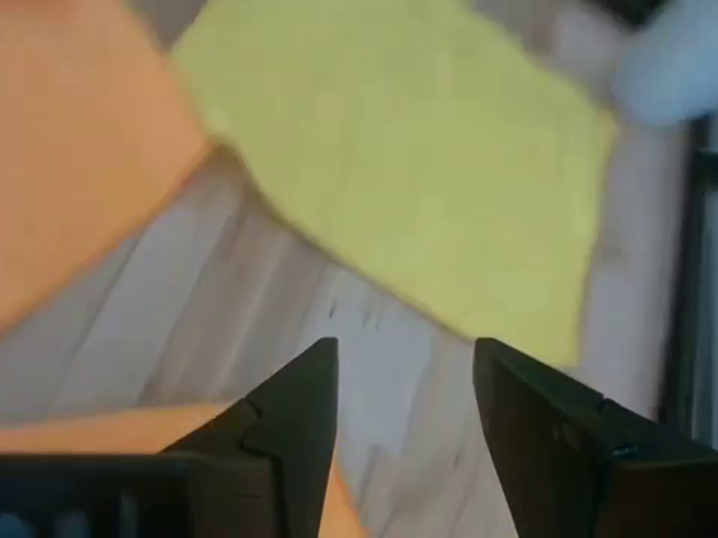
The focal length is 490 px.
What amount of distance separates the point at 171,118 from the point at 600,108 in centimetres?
41.8

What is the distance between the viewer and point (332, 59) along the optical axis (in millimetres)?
405

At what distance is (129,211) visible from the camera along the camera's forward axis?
31.8cm

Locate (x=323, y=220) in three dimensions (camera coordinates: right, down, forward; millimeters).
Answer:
(-26, -36, 366)

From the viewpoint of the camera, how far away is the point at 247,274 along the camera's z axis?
0.34m

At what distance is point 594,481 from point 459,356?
321 mm

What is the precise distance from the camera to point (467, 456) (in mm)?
357

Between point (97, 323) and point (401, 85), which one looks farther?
point (401, 85)

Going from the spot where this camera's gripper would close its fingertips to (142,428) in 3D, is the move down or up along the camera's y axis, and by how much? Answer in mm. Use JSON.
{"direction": "down", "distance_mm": 74}

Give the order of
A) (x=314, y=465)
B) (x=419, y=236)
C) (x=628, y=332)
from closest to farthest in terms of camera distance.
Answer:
(x=314, y=465)
(x=419, y=236)
(x=628, y=332)

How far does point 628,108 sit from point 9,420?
596 mm

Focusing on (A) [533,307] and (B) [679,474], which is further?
(A) [533,307]

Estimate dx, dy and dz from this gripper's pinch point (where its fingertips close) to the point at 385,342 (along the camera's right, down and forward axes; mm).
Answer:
(8, 35, 249)

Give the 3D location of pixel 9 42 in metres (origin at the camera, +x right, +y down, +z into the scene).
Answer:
(-0.229, -0.149, 0.317)

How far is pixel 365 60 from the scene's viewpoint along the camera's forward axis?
1.364 feet

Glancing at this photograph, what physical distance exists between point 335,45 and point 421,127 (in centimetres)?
9.9

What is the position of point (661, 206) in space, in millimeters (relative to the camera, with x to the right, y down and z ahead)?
(309, -63, 492)

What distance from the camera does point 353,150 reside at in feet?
1.28

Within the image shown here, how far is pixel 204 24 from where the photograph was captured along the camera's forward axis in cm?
37.3

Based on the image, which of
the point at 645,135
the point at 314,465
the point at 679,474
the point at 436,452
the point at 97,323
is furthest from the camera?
the point at 645,135

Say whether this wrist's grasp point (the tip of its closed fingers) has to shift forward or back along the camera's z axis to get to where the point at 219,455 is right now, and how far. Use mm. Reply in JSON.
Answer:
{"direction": "back", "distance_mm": 51}

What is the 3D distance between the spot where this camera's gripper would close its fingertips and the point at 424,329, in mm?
266

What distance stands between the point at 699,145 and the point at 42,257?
616mm

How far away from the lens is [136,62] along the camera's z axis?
1.071ft

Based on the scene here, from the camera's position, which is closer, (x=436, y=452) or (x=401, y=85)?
(x=436, y=452)

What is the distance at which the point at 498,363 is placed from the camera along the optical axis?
8.9 cm

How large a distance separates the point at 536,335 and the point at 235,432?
1.239 feet
